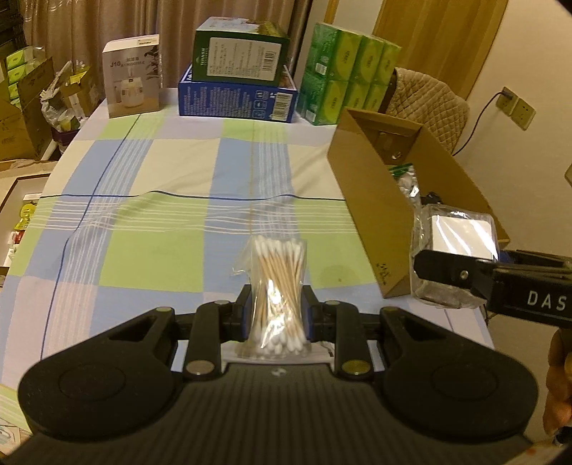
Q1. How far does the camera sit from the blue box?
A1. 57.5 centimeters

Q2. Any idea how far the spot at (197, 301) is from the spot at (327, 311)?
A2. 25.0 centimeters

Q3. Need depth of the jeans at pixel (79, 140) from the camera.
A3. I can't spot any jeans.

Q4. Work out how far the padded chair is from the camera's viewpoint.
A4. 74.2 centimeters

Q5. How much distance separates the camera from the checked tablecloth at pixel (161, 222)?
A5. 38.1 centimeters

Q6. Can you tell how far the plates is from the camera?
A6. I don't see the plates anywhere in the frame.

Q7. Looking at this photo, what's the depth of the spot at (80, 158)?
A7. 43.0 centimeters

